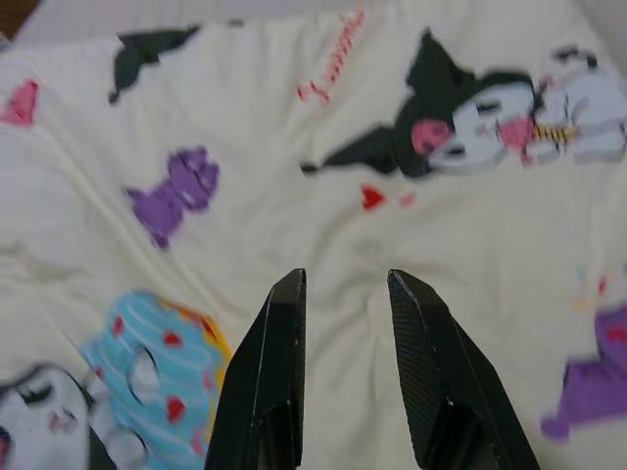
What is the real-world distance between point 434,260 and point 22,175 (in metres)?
0.45

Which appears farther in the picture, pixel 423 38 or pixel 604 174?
pixel 423 38

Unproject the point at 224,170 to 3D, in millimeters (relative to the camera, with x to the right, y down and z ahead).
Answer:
(-90, -62, 408)

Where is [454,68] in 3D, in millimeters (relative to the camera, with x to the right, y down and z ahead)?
(147, -171, 418)

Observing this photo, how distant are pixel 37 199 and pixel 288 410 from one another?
1.522 ft

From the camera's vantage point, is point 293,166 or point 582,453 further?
point 293,166

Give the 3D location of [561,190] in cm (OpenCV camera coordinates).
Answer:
(19.7, -3.3, 31.8)

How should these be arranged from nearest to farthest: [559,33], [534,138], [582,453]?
[582,453] → [534,138] → [559,33]

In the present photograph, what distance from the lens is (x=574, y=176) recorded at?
31.9cm

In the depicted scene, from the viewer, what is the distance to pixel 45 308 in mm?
346

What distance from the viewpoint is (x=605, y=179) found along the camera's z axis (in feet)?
1.02

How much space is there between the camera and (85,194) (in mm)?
425

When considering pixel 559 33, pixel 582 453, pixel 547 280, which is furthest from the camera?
pixel 559 33

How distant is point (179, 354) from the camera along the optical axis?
291mm

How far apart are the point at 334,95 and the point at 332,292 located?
0.23 meters

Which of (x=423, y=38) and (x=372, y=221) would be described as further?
(x=423, y=38)

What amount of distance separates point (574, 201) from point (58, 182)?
1.639 feet

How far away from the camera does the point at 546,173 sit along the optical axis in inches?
12.88

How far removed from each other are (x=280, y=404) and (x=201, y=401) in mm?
232

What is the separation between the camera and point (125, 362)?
11.67 inches

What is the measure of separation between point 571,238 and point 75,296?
409mm

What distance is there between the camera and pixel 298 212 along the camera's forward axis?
372 millimetres

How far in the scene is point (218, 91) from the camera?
1.563 ft
